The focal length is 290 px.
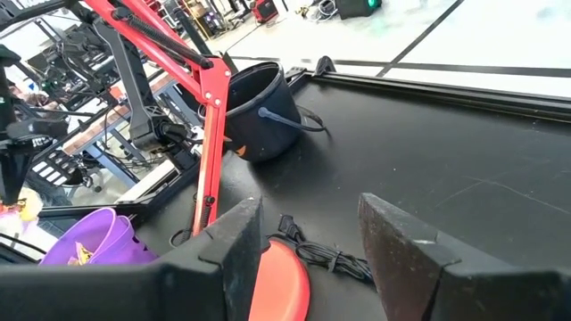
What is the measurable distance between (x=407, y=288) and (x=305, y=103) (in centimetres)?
61.7

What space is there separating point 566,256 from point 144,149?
2.161 ft

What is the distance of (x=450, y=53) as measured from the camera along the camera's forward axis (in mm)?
2109

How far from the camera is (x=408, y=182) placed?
0.381 metres

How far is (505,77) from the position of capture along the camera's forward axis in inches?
65.82

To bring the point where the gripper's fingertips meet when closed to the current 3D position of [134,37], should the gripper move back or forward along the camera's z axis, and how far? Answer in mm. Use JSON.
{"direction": "forward", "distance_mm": 151}

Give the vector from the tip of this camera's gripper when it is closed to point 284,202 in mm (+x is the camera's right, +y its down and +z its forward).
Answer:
(-12, 50, 357)

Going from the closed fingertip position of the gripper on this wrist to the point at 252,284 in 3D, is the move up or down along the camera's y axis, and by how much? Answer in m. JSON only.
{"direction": "down", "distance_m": 0.018}

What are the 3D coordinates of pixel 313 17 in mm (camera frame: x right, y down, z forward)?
(445, -2225, 4469)

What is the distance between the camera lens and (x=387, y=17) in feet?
10.417

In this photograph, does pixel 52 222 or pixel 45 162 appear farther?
pixel 45 162

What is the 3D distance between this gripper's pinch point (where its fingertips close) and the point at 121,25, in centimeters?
24.8

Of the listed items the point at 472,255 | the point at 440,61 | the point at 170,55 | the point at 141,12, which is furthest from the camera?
the point at 440,61

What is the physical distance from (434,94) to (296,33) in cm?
426.8

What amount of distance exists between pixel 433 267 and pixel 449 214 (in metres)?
0.305

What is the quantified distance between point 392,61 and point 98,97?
229.1cm

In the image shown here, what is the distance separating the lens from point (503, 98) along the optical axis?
0.385 m

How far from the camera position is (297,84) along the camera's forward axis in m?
0.749

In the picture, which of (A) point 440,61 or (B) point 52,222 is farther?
(A) point 440,61

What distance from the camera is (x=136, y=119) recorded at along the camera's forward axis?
0.582 m

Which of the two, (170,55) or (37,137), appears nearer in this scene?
(170,55)

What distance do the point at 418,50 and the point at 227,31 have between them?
14.361 ft

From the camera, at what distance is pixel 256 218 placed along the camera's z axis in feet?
0.279

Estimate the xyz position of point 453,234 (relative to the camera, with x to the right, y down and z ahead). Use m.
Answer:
(0.180, 0.079, 0.306)

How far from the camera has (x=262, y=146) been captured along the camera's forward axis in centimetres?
52.4

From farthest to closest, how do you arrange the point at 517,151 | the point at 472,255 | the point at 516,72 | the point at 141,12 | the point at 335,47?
the point at 335,47 → the point at 516,72 → the point at 517,151 → the point at 141,12 → the point at 472,255

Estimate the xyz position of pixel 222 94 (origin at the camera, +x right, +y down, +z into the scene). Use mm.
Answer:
(-71, -74, 327)
